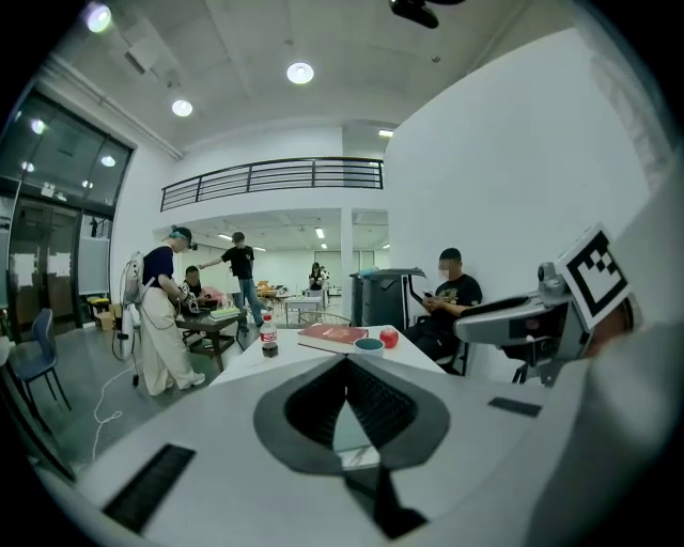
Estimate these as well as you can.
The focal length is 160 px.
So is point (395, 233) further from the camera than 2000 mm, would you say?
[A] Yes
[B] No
[A]
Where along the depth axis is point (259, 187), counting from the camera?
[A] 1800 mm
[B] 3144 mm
[B]
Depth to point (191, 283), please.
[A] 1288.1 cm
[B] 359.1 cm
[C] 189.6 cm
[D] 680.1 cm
[C]
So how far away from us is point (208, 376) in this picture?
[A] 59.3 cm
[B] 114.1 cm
[B]
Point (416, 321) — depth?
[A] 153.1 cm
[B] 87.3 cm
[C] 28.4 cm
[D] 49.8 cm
[A]
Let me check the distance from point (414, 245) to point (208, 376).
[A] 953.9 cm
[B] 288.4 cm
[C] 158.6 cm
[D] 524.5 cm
[B]
